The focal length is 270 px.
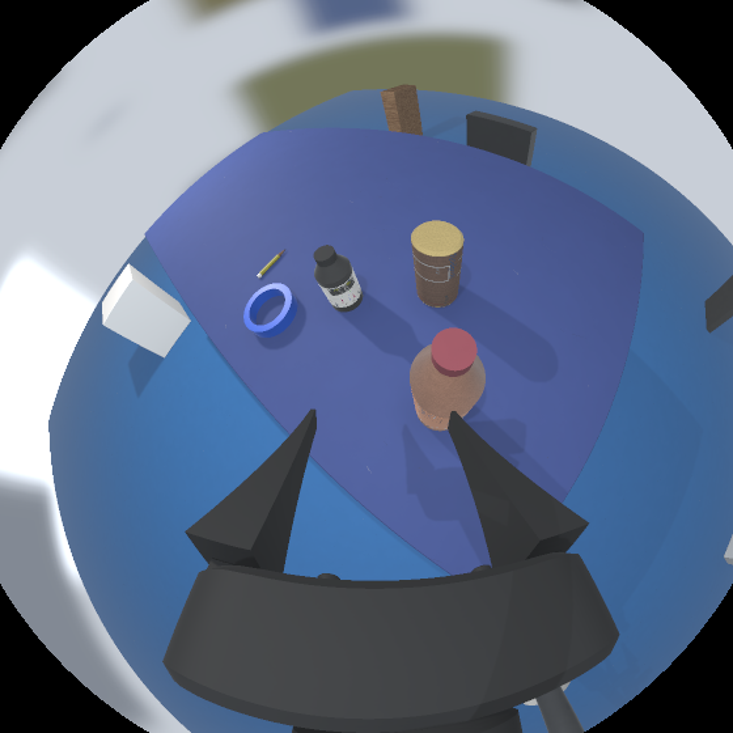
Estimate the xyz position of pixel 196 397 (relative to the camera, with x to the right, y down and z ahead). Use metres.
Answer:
(-1.042, 0.189, 1.394)

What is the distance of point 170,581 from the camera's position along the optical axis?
3.285 ft

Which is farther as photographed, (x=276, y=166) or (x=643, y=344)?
(x=643, y=344)

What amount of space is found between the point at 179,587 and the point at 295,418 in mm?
1852

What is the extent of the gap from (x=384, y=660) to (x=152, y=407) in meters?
2.15

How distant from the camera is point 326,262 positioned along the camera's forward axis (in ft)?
1.07

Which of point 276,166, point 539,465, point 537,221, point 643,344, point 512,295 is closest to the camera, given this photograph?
point 539,465

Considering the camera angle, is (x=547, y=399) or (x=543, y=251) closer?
(x=547, y=399)

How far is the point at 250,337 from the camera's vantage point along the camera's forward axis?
453 mm

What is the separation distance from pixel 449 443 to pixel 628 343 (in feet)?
1.21

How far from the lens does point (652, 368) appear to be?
84.2 cm

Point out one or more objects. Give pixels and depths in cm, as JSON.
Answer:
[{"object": "can", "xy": [437, 262], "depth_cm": 29.2}, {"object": "bottle", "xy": [441, 389], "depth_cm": 18.9}, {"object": "pencil", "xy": [263, 271], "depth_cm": 49.8}]

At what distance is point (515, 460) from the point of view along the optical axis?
0.962 feet

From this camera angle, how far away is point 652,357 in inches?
33.72

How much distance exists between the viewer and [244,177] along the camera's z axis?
2.479 feet

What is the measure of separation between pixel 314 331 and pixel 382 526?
91.0 centimetres

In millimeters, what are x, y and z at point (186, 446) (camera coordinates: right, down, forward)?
(-1088, 487, 1297)

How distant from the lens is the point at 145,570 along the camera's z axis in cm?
105.3
